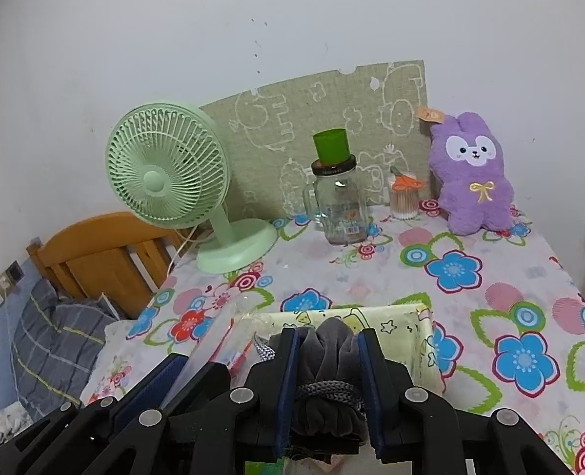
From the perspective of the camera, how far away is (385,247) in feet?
1.544

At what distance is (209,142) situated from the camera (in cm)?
40.4

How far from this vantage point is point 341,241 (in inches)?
19.91

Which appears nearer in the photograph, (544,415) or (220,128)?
(544,415)

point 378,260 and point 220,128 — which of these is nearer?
point 378,260

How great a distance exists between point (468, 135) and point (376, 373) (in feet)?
1.626

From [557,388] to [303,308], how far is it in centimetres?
33.5

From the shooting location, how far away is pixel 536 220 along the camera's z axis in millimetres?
527

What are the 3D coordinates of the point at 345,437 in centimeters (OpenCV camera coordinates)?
(1.8, 7.3, 9.2)

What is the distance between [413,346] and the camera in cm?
23.3

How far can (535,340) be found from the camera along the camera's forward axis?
0.783 feet

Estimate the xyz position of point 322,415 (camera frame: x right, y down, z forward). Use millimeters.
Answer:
(9, 63, 93)

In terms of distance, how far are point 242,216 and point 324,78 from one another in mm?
359

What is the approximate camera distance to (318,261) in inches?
19.43

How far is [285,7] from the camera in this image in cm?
43.8

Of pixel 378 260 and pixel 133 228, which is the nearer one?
pixel 378 260

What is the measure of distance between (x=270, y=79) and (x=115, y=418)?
574 millimetres
